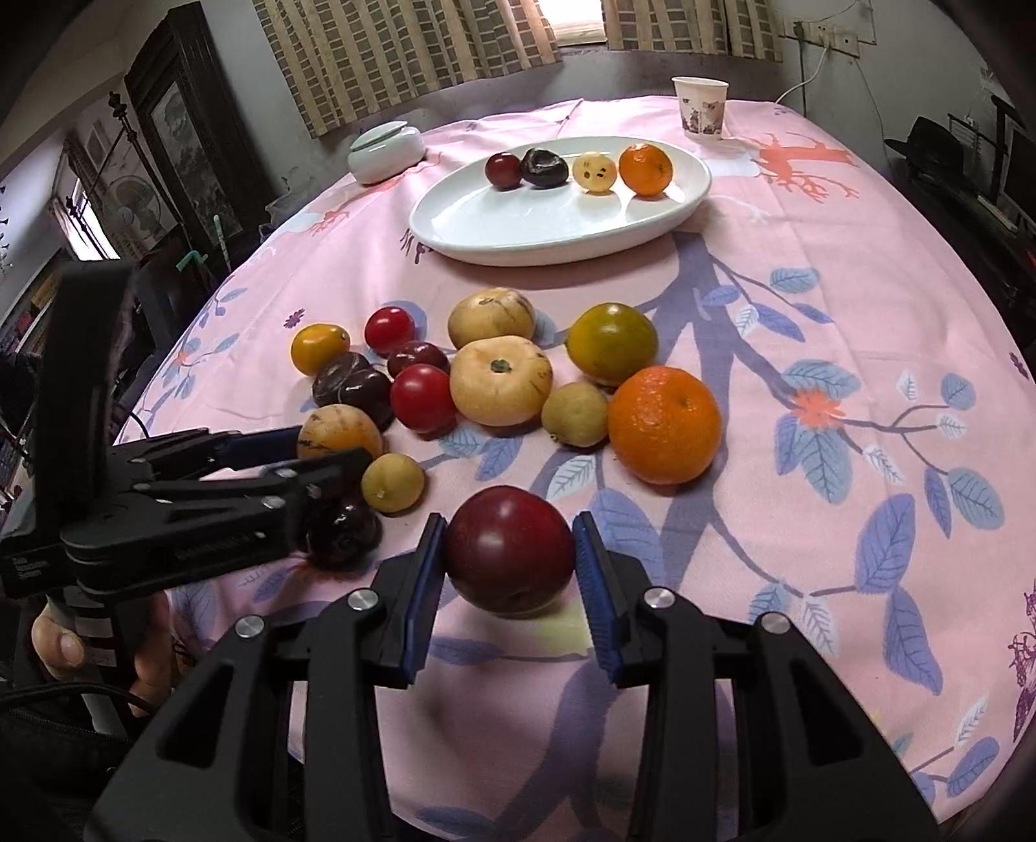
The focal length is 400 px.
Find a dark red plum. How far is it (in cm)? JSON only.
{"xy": [510, 549], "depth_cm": 10.2}
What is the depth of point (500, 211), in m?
0.322
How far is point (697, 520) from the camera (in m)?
0.136
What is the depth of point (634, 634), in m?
0.068
